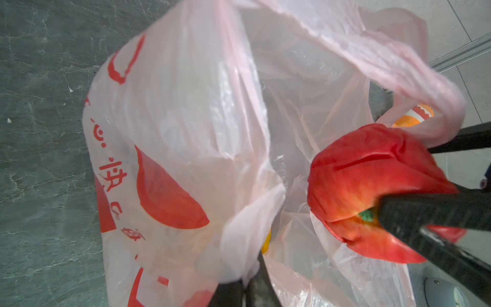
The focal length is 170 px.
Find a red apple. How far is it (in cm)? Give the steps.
Pixel: (372, 191)
Edge pixels: (351, 249), (406, 132)
Size in the image = √((406 − 351)² + (249 − 132)²) = 129 px
Physical size ≈ 6.5 cm
Distance = focal length × physical size ÷ size in the image = 170 × 6.5 ÷ 129 = 8.6 cm
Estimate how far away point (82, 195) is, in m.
0.172
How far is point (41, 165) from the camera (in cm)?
16.3
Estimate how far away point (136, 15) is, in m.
0.246
